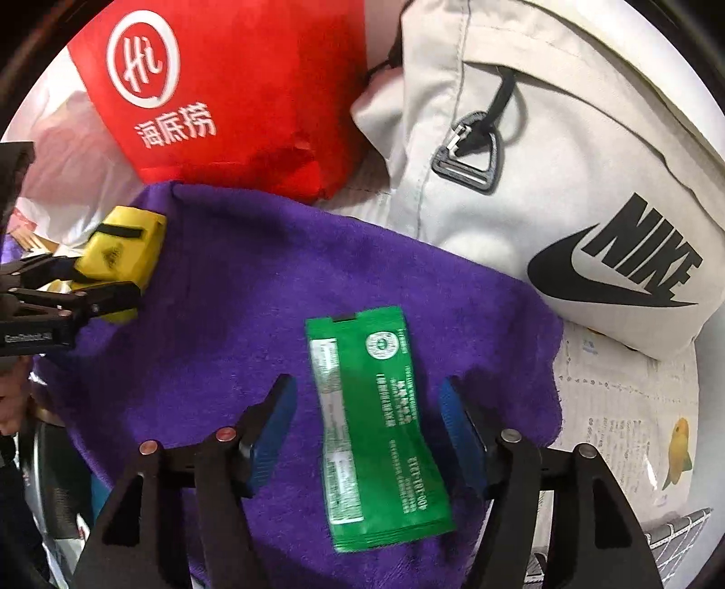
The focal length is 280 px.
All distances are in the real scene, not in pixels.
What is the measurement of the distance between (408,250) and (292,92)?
108 millimetres

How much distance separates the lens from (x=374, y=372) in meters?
0.14

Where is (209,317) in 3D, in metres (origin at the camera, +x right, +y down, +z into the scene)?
(-0.104, 0.006, 0.161)

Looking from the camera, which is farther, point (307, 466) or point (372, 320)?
point (372, 320)

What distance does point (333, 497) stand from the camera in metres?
0.11

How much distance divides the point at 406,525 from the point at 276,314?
13.4 centimetres

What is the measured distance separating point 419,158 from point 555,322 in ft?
0.38

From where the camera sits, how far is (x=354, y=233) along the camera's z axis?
14.9 cm

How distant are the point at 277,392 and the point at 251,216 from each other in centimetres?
12.4

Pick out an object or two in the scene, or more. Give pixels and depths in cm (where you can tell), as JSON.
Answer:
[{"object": "pouch", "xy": [121, 254]}, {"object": "yellow bird", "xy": [679, 446]}, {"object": "grey Nike bag", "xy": [566, 159], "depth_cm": 8.7}, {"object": "green packet", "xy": [376, 426], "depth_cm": 12.7}]

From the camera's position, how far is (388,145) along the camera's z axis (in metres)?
0.15

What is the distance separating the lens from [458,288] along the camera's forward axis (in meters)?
0.14

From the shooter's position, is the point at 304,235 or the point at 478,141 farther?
the point at 304,235

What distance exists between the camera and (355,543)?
92 millimetres

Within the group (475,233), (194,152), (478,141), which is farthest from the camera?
(194,152)

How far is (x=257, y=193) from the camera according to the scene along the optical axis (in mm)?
165

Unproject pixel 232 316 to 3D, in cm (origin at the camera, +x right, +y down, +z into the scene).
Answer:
(-8.6, 0.5, 16.1)

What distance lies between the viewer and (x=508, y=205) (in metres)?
0.11
